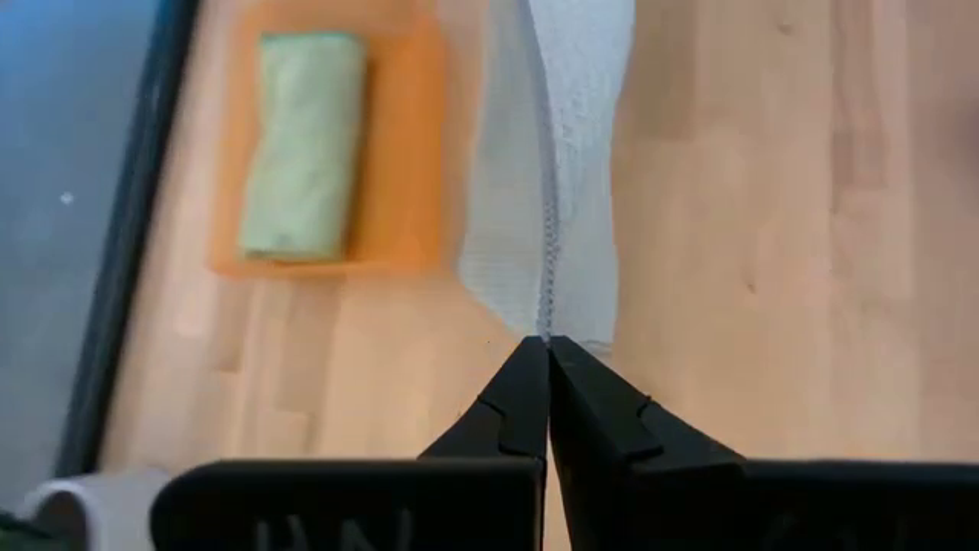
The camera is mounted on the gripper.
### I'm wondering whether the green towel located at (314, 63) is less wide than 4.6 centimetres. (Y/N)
N.

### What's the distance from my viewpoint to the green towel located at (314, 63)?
43.7 centimetres from the camera.

